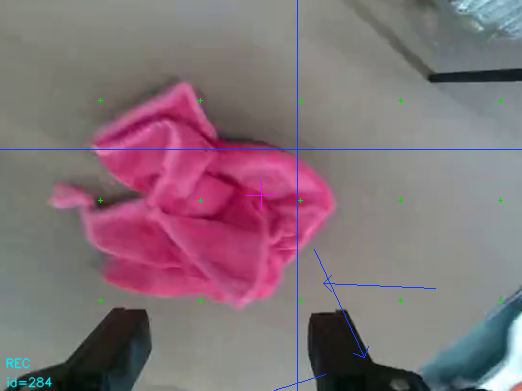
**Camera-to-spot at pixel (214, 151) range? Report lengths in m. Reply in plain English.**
That's 0.217 m.

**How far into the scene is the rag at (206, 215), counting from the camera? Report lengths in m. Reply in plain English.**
I'd say 0.229 m.

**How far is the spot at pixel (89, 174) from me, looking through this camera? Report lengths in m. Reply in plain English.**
Estimated at 0.232 m.

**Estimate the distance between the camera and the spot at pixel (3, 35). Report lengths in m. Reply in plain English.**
Somewhere near 0.191 m.

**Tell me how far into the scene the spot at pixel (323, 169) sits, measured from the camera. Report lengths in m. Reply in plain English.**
About 0.251 m.

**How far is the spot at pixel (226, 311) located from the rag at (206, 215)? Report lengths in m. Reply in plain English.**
The distance is about 0.110 m.

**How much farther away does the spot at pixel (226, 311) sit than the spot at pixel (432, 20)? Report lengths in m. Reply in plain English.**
0.088 m, approximately.

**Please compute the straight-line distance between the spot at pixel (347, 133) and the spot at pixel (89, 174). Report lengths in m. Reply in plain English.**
Best guess: 0.166 m.

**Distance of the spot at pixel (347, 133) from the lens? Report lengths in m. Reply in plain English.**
The camera is 0.240 m from the spot at pixel (347, 133).

